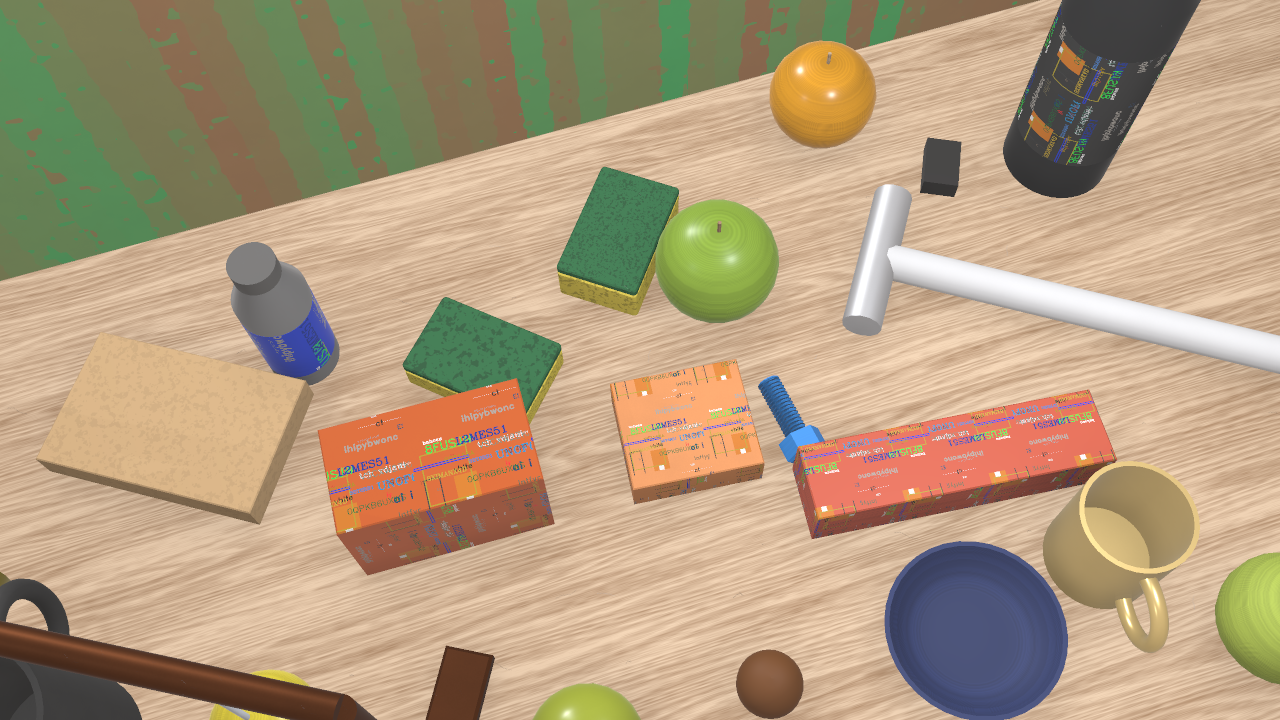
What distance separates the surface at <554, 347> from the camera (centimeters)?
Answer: 82.4
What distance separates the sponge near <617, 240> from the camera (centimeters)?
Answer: 84.9
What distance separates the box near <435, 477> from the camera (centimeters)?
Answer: 72.3
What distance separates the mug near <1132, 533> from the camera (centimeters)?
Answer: 78.3
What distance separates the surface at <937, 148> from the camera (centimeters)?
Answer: 90.3
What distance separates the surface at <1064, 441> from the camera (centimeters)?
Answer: 77.3
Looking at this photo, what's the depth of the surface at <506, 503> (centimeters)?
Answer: 74.0
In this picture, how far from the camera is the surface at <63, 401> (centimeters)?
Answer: 84.2
